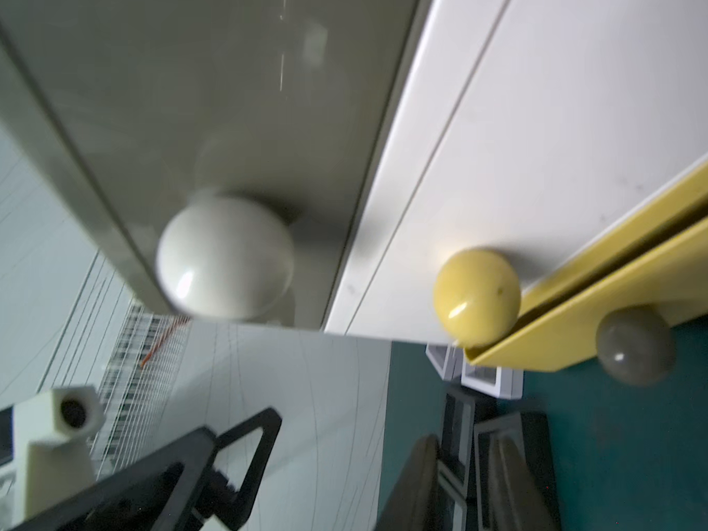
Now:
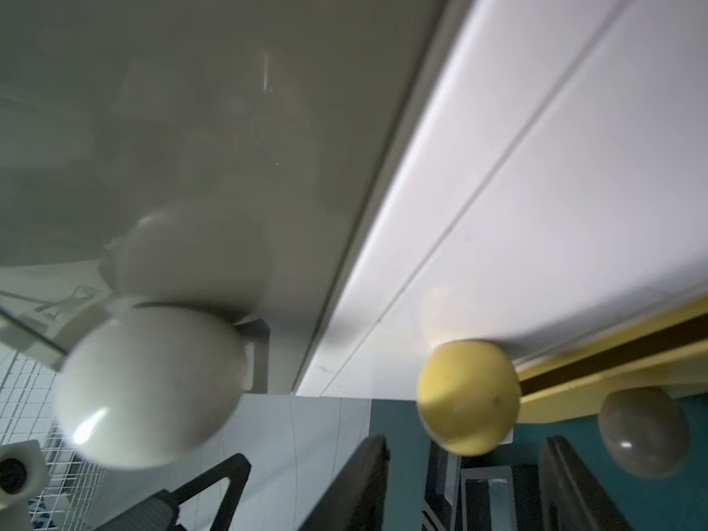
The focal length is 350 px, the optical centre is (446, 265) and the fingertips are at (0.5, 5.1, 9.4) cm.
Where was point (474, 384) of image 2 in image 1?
[480, 279]
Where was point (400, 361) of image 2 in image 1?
[416, 283]
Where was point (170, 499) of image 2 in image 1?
[211, 435]
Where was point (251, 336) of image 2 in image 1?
[295, 240]
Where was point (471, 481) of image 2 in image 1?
[483, 435]
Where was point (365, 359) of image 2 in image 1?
[387, 278]
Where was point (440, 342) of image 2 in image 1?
[451, 253]
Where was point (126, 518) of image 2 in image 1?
[173, 448]
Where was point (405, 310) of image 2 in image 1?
[422, 210]
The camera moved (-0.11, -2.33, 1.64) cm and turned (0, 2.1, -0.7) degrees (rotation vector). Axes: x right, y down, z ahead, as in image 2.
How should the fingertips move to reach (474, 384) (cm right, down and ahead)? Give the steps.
In image 1: (480, 279)
Lens distortion: small
Corrected for the turn = (480, 279) rotated by (0, -2.1, 0.7) degrees = (467, 279)
Shift in y = 279 - 384 = -105 px
Pixels from centre = 279 - 265 = 14 px
Depth = (focal length · move down - pixels from centre · move ahead) / shift = (350 · (-2.33) - 14 · 1.64) / (-105) = (-815.5 - 22.96) / (-105) = -838.46 / (-105) = 8.0 cm
Right of the camera ≈ 0.6 cm
Down from the camera ≈ 2.5 cm
Offset = (right, down, depth) - fingertips = (0.6, 2.5, 8.0) - (0.5, 5.1, 9.4) = (0.1, -2.6, -1.4) cm
Between the fingers? no
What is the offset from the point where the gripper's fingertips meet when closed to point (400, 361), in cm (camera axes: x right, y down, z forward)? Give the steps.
In image 1: (416, 283)
Lens distortion: small
Corrected for the turn = (416, 283) rotated by (0, -2.1, 0.7) degrees = (403, 283)
Shift in y = 283 - 361 = -78 px
Pixels from centre = 283 - 265 = 18 px
Depth = (focal length · move down - pixels from centre · move ahead) / shift = (350 · (-2.33) - 18 · 1.64) / (-78) = (-815.5 - 29.52) / (-78) = -845.02 / (-78) = 10.8 cm
Right of the camera ≈ -1.4 cm
Down from the camera ≈ 2.8 cm
Offset = (right, down, depth) - fingertips = (-1.4, 2.8, 10.8) - (0.5, 5.1, 9.4) = (-1.9, -2.3, 1.4) cm
Between the fingers? no
